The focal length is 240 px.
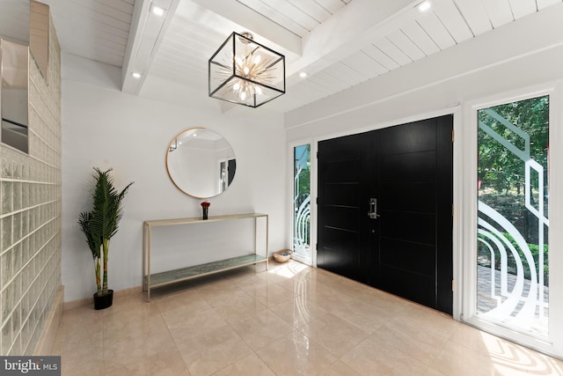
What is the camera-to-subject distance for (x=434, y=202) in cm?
257

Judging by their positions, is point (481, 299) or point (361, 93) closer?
point (481, 299)

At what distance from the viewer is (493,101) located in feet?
7.13

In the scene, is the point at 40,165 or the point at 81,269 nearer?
the point at 40,165

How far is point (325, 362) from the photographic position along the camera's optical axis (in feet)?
5.93

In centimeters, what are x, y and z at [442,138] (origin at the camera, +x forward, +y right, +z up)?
(250, 170, 52)

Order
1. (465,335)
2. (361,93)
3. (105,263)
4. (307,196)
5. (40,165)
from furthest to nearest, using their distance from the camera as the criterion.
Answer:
(307,196) > (361,93) > (105,263) > (465,335) > (40,165)

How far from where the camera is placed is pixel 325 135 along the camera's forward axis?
3.75 metres

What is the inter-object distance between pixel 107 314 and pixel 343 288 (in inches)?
106

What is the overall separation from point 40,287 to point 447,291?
3.53 m

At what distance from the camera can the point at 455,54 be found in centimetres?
237

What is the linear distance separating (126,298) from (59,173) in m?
1.56

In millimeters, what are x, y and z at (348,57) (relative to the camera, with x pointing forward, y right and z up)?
(2598, 734, 1420)

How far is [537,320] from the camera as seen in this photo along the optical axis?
2018 mm

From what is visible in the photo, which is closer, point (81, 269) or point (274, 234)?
point (81, 269)

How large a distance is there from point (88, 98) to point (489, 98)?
4108 mm

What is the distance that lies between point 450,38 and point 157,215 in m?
3.78

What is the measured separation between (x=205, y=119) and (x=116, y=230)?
72.9 inches

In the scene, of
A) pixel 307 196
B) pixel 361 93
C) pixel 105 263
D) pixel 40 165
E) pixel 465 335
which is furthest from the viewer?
pixel 307 196

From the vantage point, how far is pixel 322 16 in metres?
1.96

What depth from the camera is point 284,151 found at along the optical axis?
448cm

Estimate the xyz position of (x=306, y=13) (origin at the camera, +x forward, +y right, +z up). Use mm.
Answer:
(1929, 203, 1410)

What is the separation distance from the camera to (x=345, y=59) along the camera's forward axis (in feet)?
8.66
